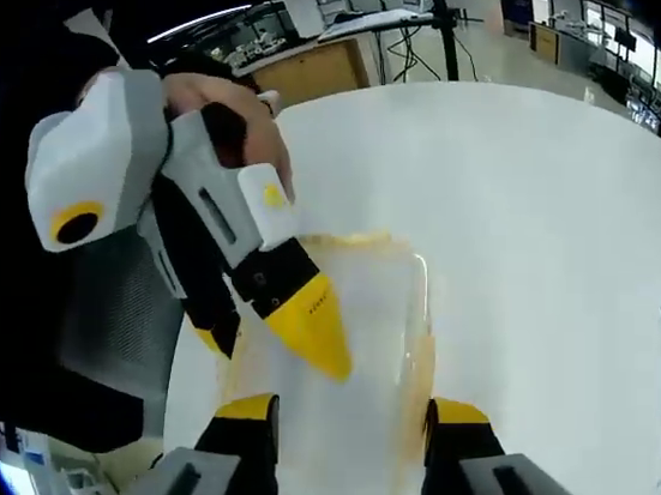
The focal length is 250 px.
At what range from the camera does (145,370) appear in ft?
0.744

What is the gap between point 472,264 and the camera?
0.196m

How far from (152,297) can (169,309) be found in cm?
3.1

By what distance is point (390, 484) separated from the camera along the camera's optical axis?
0.120 meters

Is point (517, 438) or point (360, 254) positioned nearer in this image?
point (517, 438)

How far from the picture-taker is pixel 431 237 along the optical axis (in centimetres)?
22.3

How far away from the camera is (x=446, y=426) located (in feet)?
0.228

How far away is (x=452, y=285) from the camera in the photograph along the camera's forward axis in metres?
0.192

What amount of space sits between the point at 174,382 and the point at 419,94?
60.0 cm

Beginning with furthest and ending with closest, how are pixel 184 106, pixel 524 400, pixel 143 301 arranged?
pixel 143 301 → pixel 524 400 → pixel 184 106

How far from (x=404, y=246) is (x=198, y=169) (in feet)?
0.621

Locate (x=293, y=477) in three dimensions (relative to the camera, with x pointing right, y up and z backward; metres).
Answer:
(-0.036, -0.187, -0.142)

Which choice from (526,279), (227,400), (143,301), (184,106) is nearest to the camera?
(184,106)

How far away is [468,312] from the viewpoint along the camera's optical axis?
0.575 ft

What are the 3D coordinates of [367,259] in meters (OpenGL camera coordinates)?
(0.035, -0.011, -0.234)

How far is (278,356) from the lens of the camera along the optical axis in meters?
0.209

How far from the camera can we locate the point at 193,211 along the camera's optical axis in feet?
0.313

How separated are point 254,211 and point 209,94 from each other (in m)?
0.073

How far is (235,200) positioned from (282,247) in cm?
2.7

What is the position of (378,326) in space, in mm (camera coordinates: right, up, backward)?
(39, -64, -195)

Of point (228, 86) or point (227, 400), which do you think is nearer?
point (228, 86)

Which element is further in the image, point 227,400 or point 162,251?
point 227,400

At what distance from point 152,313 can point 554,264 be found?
460 mm
